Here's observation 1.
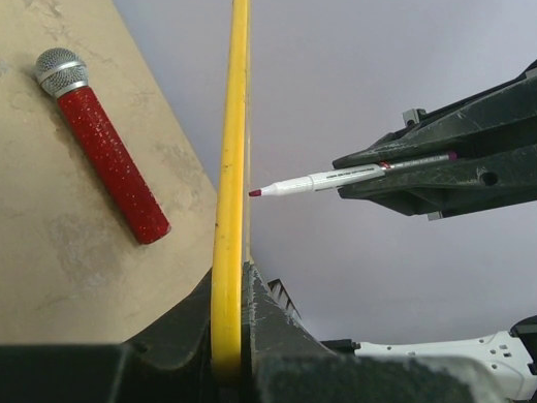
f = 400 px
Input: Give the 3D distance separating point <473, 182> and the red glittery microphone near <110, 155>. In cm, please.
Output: ~35.5 cm
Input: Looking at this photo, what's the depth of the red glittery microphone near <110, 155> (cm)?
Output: It's about 43.2 cm away.
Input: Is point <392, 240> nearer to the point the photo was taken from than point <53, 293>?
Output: No
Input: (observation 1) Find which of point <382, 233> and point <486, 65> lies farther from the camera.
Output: The farther one is point <382, 233>.
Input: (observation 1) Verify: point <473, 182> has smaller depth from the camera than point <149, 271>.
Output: Yes
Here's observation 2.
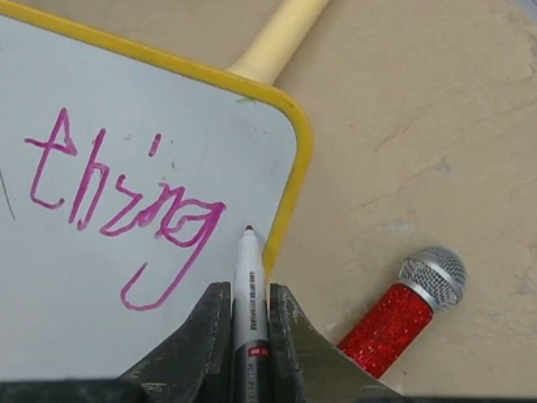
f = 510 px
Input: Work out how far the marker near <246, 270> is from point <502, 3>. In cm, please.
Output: About 48.1 cm apart.
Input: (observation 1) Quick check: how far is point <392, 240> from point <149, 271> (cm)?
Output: That's roughly 46.0 cm.
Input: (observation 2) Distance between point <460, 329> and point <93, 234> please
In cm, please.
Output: I get 32.2 cm.
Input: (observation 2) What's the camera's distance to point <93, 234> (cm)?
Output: It's 21.6 cm away.
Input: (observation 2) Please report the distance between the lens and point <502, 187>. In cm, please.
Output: That's 45.9 cm.
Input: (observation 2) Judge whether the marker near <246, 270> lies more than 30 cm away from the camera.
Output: No
